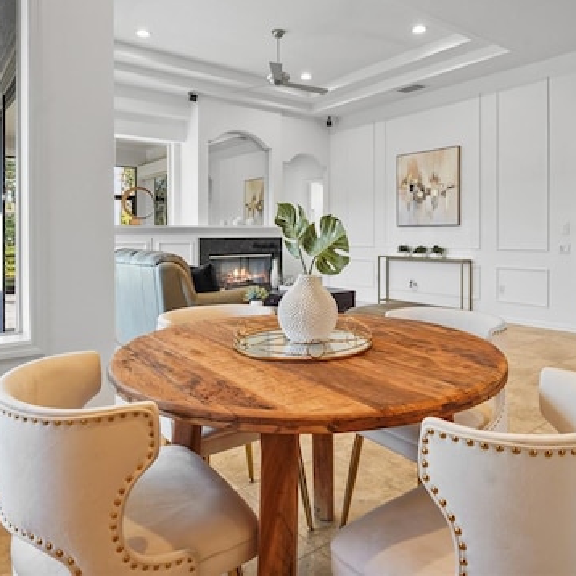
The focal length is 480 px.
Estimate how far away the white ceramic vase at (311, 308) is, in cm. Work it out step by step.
Endpoints: (307, 274), (307, 343)
Physical span ≈ 20.8 cm
Span in the image = 343 − 274 = 69 px
Distance = focal length × physical span / span in the image = 480 × 20.8 / 69 = 144.7 cm
